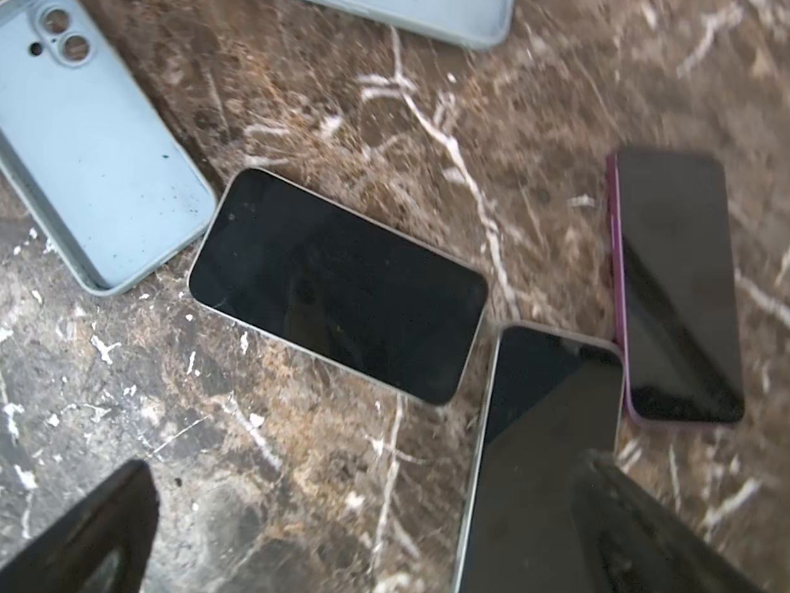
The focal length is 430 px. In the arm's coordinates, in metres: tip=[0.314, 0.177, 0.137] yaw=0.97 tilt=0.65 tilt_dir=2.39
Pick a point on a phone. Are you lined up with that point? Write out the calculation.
Phone: at (307, 271)
Spot straight below the gripper: (330, 386)
Error right in the image ≈ -0.013 m
Error up in the image ≈ 0.054 m
Image right, in the arm's axes = (cos(yaw), sin(yaw)) = (cos(0.97), sin(0.97)) = (0.565, 0.825)
Image up, in the arm's axes = (-sin(yaw), cos(yaw)) = (-0.825, 0.565)
Move = error right × image right + error up × image up = -0.013 × (0.565, 0.825) + 0.054 × (-0.825, 0.565) = (-0.052, 0.020) m
New position = tip + move = (0.314, 0.177) + (-0.052, 0.020) = (0.262, 0.197) m
Distance to move = √((-0.052)² + 0.020²) = 0.056 m
Lined up (within 0.02 m)? 0.056 ≥ 0.02, so no
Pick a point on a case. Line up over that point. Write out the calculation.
Case: at (111, 186)
Spot straight below the gripper: (330, 386)
Error right in the image ≈ -0.113 m
Error up in the image ≈ 0.095 m
Image right, in the arm's axes = (cos(yaw), sin(yaw)) = (cos(0.97), sin(0.97)) = (0.565, 0.825)
Image up, in the arm's axes = (-sin(yaw), cos(yaw)) = (-0.825, 0.565)
Move = error right × image right + error up × image up = -0.113 × (0.565, 0.825) + 0.095 × (-0.825, 0.565) = (-0.142, -0.040) m
New position = tip + move = (0.314, 0.177) + (-0.142, -0.040) = (0.172, 0.137) m
Distance to move = √((-0.142)² + (-0.040)²) = 0.148 m
Lined up before moving (within 0.02 m)? 0.148 ≥ 0.02, so no
